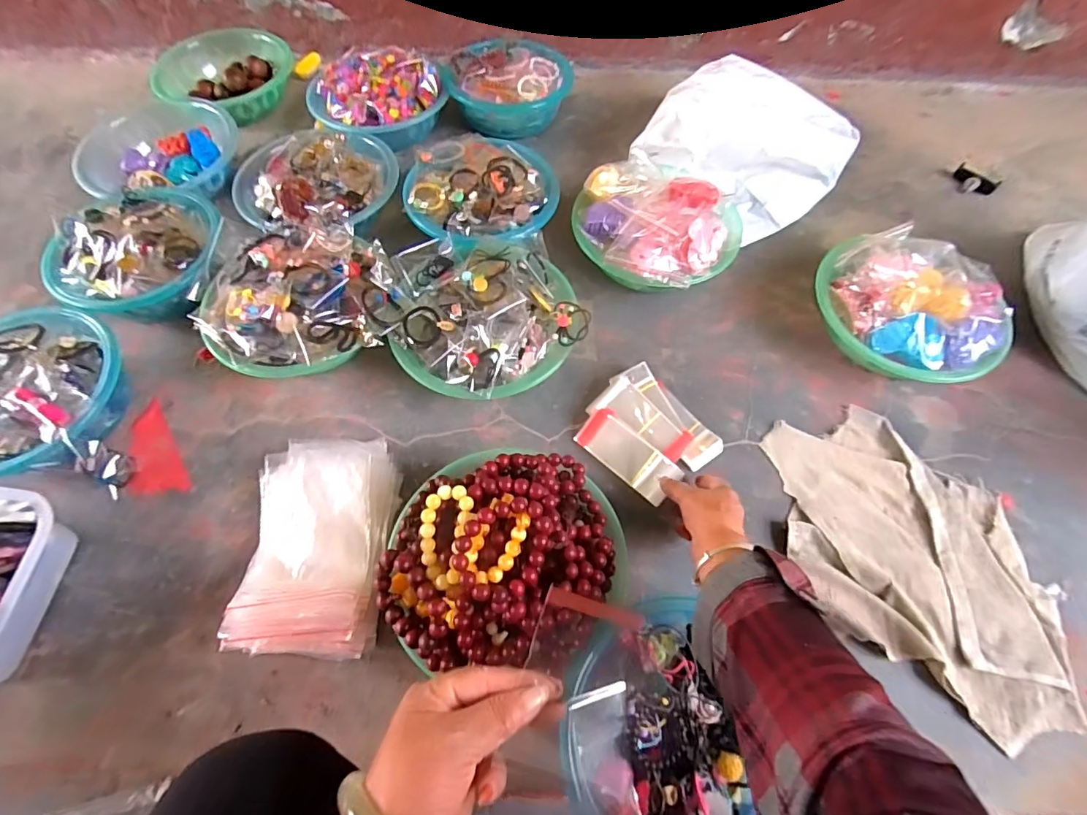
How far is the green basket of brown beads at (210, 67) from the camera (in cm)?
90.2
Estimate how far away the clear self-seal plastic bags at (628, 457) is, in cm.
60.5
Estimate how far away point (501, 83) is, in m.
0.86
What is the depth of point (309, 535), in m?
0.51
